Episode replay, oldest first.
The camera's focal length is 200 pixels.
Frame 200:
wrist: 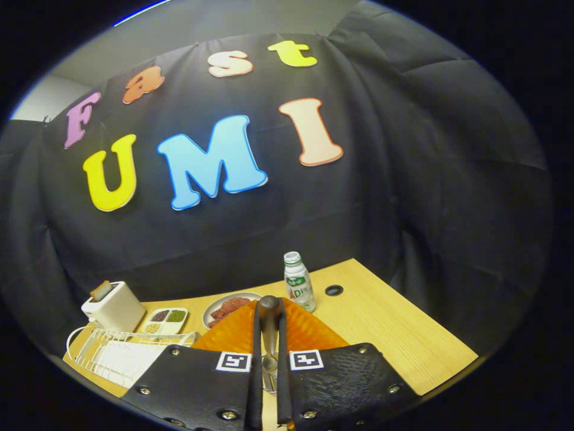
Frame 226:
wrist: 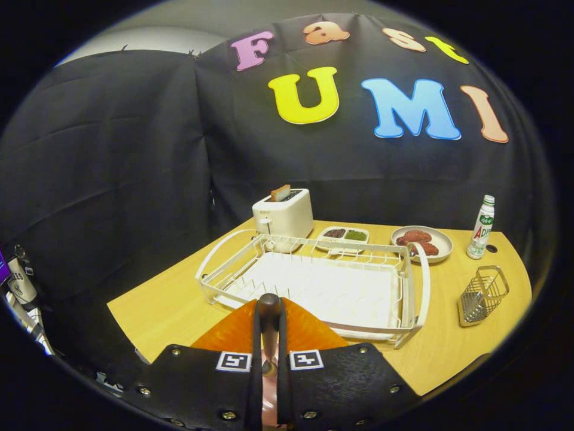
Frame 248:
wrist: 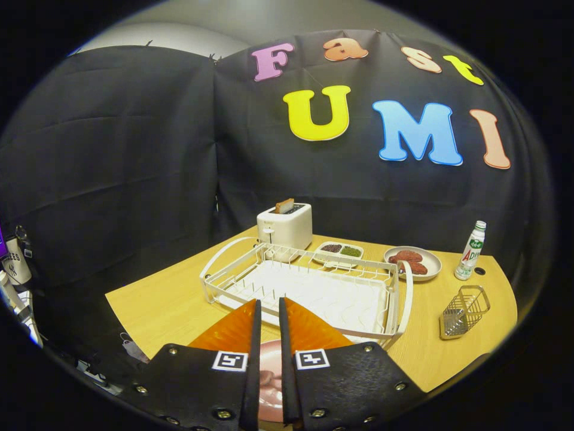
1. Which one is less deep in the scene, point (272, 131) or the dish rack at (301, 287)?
dish rack at (301, 287)
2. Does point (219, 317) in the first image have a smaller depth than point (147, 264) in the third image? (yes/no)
Yes.
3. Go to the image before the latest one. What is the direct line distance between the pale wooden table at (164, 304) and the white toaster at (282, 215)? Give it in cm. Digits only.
41.5
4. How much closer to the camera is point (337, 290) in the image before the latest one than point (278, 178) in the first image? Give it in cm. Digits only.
26.7
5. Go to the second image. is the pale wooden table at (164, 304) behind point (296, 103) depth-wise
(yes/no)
No.
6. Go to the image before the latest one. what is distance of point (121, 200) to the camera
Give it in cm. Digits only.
66.3
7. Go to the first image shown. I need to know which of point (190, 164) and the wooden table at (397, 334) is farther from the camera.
point (190, 164)
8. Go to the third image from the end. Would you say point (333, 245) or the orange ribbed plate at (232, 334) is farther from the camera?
point (333, 245)
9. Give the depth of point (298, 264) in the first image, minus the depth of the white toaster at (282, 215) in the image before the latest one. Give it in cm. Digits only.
-14.4
